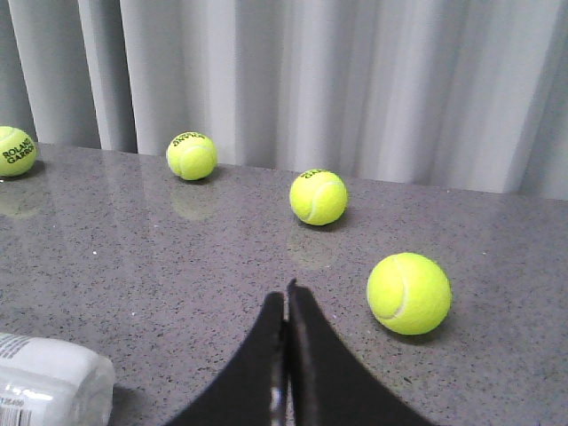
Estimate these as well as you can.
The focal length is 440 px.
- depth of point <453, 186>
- 0.672 m
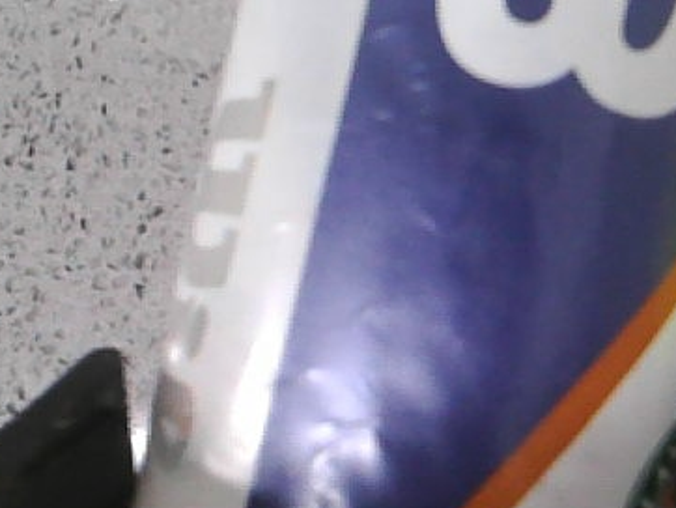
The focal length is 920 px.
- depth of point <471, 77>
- 0.093 m
